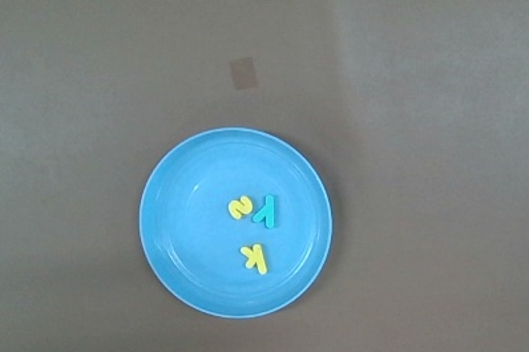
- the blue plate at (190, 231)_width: 20 cm
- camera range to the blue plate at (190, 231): 55 cm
